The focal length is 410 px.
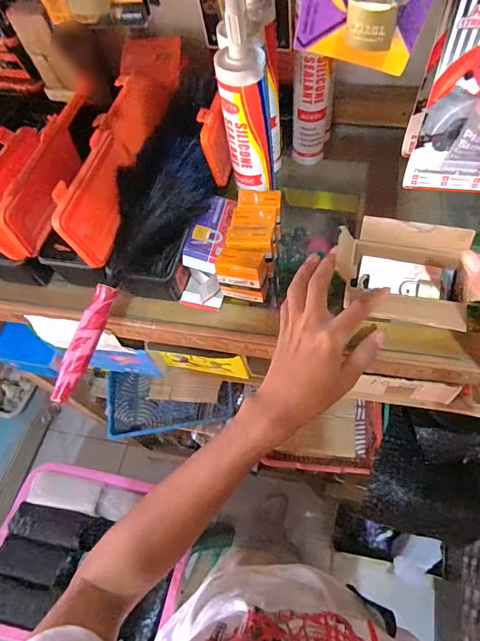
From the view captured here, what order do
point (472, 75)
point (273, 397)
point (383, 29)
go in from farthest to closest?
point (273, 397) → point (472, 75) → point (383, 29)

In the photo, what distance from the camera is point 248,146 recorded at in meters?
0.43

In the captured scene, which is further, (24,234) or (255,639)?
(24,234)

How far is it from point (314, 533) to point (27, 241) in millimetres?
1275

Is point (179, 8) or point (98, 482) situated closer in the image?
point (179, 8)

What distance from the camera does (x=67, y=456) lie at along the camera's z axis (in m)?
1.60

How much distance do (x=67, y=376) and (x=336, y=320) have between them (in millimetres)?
263

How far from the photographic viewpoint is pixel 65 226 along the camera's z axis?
410 millimetres

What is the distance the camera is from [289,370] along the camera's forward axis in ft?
1.27

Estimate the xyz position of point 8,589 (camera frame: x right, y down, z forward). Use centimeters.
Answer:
(-45.8, 53.7, 92.9)

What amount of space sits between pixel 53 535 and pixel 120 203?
83.0cm

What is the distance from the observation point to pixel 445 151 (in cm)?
23.9

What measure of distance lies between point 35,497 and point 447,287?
98.0 cm

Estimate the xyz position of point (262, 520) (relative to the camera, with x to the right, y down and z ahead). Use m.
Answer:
(0.087, 0.653, 1.412)

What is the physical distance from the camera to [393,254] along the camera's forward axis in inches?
17.22

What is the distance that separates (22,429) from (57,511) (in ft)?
2.19

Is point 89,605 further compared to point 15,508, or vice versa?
point 15,508

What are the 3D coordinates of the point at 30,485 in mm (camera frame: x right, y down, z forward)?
(-465, 366, 1017)

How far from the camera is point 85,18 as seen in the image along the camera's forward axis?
248 millimetres

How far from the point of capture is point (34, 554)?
0.96 meters

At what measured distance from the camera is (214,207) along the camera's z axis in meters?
0.50

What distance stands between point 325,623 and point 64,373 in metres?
0.37

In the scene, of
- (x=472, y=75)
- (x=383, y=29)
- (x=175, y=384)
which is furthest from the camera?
(x=175, y=384)
